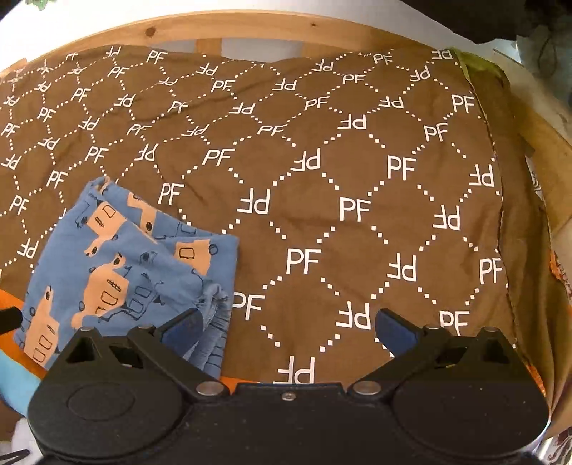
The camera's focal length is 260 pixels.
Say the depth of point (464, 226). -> 23.1 cm.
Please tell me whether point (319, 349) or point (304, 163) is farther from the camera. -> Point (304, 163).
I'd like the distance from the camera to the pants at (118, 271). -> 20.0 cm.
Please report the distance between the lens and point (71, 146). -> 27.6 cm.
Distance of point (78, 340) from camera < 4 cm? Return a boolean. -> False
